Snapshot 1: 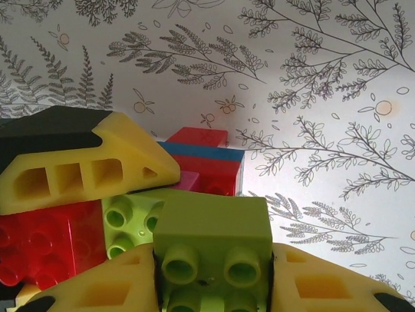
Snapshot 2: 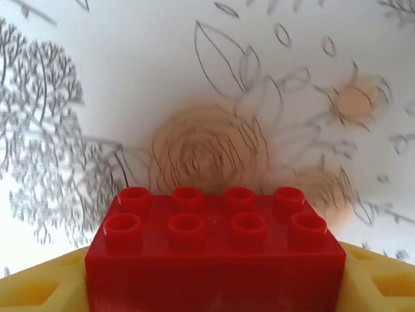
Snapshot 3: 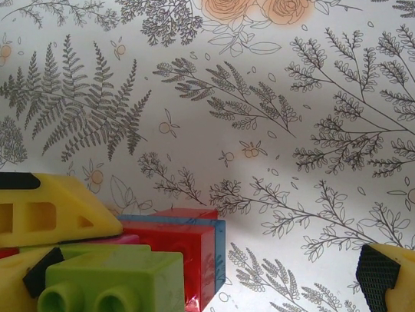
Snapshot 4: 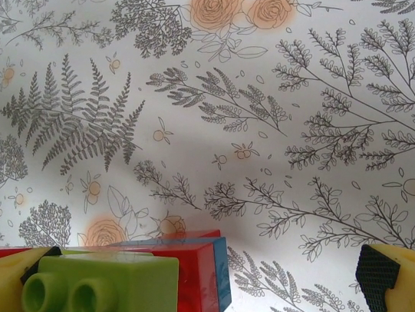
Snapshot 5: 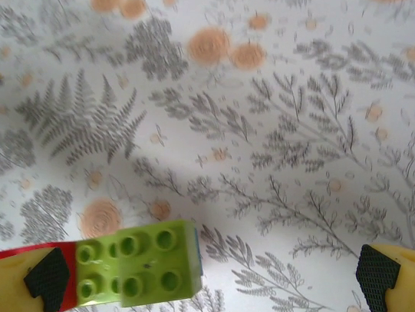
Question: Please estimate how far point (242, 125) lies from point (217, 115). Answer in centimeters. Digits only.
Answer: 2.5

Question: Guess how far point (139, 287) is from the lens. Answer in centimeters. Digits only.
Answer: 12.1

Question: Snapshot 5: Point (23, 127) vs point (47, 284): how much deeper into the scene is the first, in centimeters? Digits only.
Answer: 23.5

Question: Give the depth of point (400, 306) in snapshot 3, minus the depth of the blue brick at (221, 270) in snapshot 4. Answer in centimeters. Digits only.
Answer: -8.3

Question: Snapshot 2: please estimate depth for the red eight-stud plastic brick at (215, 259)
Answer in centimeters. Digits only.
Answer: 7.3

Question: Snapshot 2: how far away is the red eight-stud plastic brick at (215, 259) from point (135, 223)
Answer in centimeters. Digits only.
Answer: 2.3

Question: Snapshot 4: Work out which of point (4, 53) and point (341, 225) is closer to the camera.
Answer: point (341, 225)

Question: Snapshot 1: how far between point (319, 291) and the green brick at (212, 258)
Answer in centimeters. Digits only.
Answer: 2.8

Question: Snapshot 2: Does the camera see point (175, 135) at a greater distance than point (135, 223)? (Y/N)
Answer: Y

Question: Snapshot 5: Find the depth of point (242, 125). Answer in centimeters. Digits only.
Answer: 26.4

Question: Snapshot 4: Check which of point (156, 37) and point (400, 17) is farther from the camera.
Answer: point (156, 37)

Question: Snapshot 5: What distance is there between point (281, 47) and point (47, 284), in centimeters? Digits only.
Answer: 25.8

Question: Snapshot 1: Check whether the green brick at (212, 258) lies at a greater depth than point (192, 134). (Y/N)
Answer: N

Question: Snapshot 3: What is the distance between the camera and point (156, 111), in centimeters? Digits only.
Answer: 21.7

